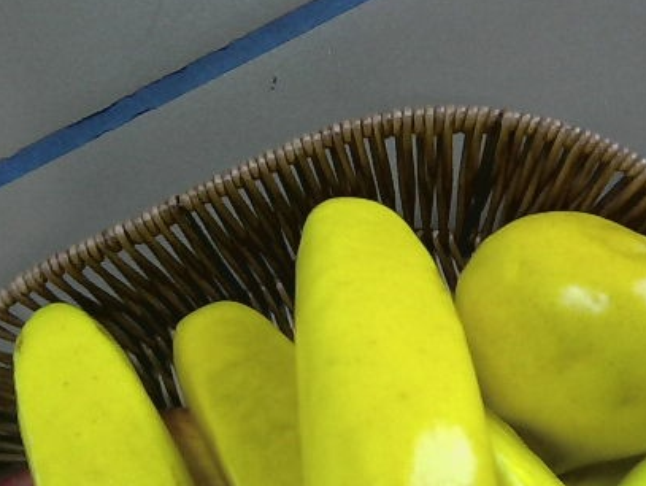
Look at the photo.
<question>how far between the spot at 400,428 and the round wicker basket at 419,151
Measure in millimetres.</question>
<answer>around 118 millimetres</answer>
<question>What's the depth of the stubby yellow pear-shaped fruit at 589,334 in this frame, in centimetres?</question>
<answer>around 18.6 centimetres</answer>
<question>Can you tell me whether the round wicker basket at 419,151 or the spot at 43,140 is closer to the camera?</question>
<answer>the round wicker basket at 419,151</answer>
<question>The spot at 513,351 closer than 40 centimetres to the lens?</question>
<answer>yes</answer>
